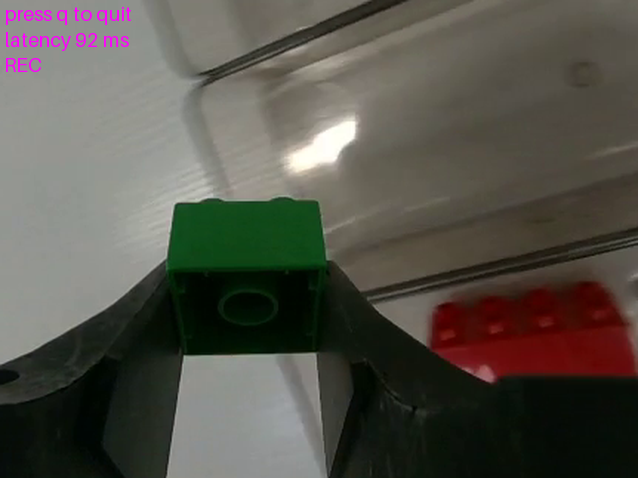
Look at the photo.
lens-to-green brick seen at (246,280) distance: 13.0 centimetres
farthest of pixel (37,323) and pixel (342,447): pixel (37,323)
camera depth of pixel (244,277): 13.1 centimetres
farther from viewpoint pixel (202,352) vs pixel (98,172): pixel (98,172)
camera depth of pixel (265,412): 26.5 centimetres
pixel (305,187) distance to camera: 22.9 centimetres
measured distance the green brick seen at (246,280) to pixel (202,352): 2.8 centimetres
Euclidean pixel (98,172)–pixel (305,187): 9.5 centimetres
